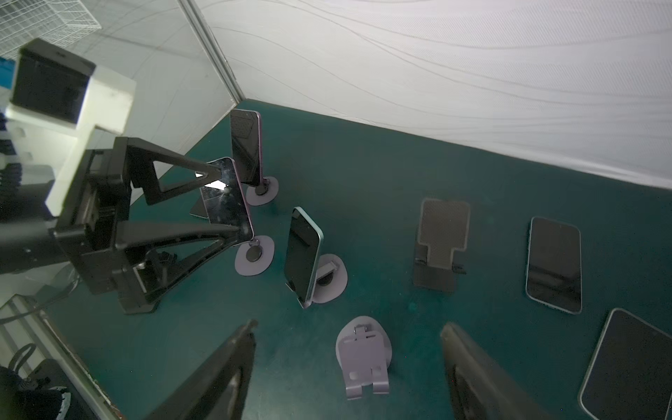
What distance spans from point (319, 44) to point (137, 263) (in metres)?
0.57

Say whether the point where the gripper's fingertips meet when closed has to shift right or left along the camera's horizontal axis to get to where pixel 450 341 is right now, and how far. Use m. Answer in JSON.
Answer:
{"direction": "right", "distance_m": 0.038}

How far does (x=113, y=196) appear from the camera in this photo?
0.19 m

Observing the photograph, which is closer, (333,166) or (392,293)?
(392,293)

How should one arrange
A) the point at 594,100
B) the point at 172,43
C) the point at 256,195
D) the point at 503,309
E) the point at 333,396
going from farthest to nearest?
the point at 172,43 > the point at 256,195 > the point at 594,100 > the point at 503,309 > the point at 333,396

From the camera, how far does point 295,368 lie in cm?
36.7

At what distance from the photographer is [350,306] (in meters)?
0.41

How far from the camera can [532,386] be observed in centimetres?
31.3

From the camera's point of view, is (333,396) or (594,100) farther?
(594,100)

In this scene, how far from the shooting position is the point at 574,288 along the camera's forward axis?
361mm

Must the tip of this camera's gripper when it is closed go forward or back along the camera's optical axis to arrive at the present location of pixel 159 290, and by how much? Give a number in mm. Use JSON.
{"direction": "forward", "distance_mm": 85}

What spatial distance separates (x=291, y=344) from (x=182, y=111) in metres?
0.71

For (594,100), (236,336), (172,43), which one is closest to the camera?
(236,336)

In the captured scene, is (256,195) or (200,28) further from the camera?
(200,28)

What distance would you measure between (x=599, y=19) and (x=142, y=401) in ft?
2.85

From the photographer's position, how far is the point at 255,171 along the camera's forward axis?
50.7cm

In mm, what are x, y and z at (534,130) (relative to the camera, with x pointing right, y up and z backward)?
(378, 138, -482)

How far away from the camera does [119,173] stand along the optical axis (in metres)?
0.18

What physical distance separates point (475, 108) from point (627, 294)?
383 millimetres

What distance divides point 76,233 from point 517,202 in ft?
1.94

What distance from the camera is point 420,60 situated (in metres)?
0.48

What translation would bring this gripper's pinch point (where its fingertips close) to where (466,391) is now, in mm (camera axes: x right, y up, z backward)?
(37, -4, 22)

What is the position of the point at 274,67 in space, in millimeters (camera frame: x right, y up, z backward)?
(-218, 370, -689)

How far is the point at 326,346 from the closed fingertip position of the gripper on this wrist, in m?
0.33

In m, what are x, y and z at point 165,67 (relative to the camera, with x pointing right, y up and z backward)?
(-0.509, 0.350, -0.653)

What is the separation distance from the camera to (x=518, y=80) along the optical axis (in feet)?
1.42

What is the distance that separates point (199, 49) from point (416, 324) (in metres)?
0.90
